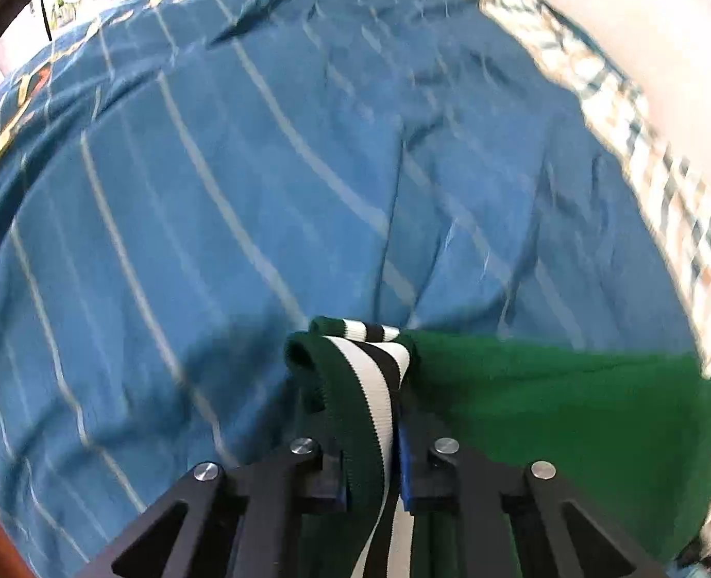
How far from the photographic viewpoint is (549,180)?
25.3 cm

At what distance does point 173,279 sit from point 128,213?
0.174 feet

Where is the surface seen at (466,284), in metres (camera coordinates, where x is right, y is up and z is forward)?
(0.067, 0.003, 0.182)

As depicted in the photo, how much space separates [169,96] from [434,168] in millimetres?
201

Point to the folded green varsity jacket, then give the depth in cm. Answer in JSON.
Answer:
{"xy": [565, 415], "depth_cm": 16.4}

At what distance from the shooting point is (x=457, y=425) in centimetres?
15.3

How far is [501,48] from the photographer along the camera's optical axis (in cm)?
33.0

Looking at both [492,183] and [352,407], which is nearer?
[352,407]

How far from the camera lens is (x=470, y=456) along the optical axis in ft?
0.226

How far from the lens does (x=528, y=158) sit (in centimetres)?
25.2

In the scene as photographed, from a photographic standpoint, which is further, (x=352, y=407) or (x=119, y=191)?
(x=119, y=191)

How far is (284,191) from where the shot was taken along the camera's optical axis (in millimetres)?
171

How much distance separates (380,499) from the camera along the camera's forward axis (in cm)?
7.3

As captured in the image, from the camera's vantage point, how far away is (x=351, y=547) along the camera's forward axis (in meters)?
0.066

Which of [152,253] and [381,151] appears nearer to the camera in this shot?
[152,253]

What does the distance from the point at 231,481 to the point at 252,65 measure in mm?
261

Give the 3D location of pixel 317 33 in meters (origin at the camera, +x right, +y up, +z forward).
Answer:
(-0.039, 0.242, 0.224)

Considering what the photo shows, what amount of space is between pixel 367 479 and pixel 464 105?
304mm
